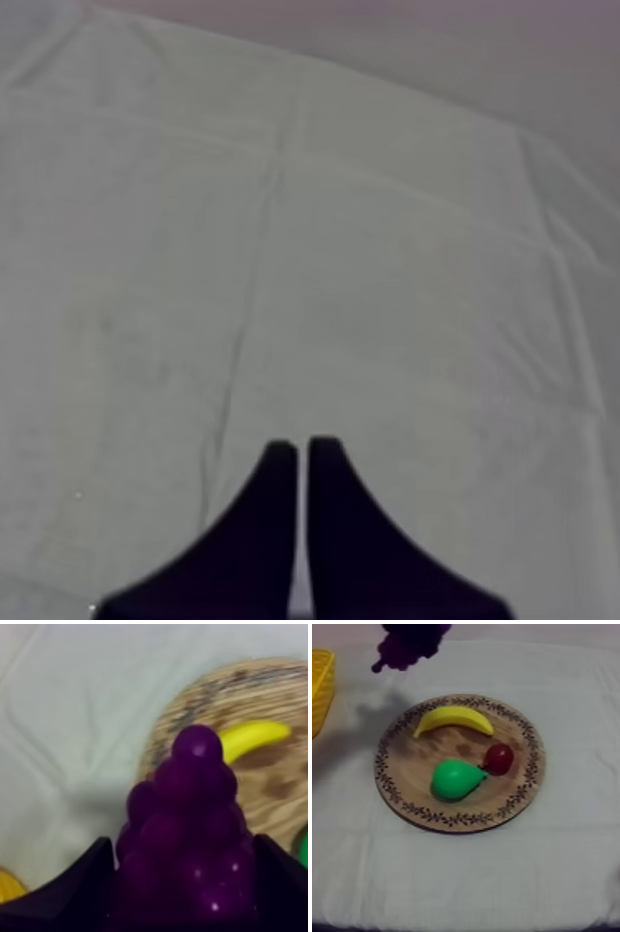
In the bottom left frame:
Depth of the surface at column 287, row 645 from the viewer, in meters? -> 0.332 meters.
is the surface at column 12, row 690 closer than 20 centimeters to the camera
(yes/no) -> No.
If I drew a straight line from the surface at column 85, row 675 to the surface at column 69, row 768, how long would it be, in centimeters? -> 12.2 centimeters.
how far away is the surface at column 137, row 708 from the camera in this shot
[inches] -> 14.8 inches.
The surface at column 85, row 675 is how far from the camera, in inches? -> 15.4 inches.
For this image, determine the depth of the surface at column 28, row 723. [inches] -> 16.2 inches.
